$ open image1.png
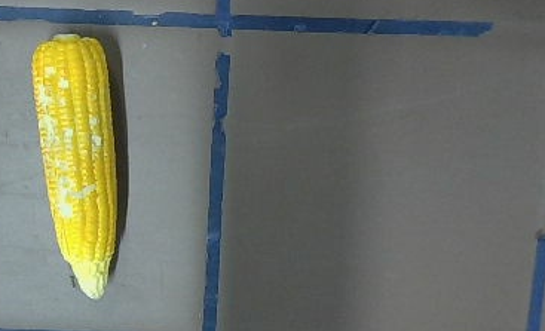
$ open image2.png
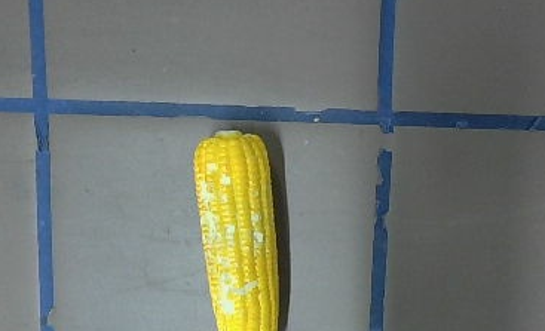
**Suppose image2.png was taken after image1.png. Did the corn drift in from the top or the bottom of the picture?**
The top

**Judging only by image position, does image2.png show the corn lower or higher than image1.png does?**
Lower

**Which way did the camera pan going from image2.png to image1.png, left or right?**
Right

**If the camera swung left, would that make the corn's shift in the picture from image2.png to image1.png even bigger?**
No

